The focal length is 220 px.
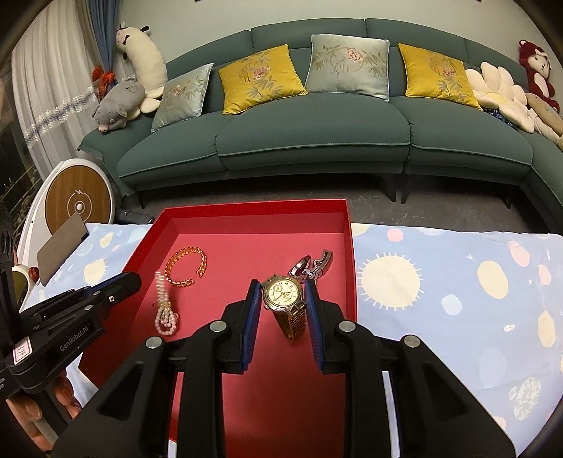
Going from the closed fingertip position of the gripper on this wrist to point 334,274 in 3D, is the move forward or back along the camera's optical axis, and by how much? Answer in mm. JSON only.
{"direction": "forward", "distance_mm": 79}

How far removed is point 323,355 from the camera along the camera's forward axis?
0.068 metres

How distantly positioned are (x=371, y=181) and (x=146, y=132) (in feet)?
4.421

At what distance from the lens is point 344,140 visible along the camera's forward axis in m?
0.631

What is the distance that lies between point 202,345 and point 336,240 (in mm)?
197

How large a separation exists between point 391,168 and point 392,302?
0.678 metres

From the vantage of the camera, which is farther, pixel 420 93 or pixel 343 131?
pixel 420 93

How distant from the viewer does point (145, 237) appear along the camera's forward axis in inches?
9.08

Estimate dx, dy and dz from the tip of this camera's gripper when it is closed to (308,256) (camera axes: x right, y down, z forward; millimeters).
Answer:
(24, -9, 80)

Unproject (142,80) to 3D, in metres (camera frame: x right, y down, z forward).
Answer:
(-1.081, -1.148, 1.116)

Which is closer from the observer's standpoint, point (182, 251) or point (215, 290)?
point (215, 290)

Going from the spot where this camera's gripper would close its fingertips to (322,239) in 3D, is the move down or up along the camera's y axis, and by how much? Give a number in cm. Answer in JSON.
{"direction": "up", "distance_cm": 2.4}

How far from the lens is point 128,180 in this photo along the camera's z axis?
944mm

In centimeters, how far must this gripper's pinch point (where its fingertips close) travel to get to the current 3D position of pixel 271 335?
7.4

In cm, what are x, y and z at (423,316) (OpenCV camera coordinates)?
(12.7, 7.9, 15.2)

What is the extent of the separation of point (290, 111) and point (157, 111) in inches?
36.97

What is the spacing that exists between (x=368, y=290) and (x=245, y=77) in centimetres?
111.2

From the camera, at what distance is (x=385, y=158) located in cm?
64.8

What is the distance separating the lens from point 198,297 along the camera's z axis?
8.48 inches

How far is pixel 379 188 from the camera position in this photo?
91.7 cm

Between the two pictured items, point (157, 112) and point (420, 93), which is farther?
point (157, 112)

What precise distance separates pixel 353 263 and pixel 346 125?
608 mm

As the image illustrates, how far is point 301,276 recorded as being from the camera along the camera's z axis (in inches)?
8.02

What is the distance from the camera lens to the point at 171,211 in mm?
268

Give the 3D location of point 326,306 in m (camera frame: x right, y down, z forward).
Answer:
(0.021, 0.036, 0.096)

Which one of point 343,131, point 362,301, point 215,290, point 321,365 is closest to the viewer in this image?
point 321,365

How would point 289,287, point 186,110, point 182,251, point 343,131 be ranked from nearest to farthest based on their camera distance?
point 289,287
point 182,251
point 343,131
point 186,110
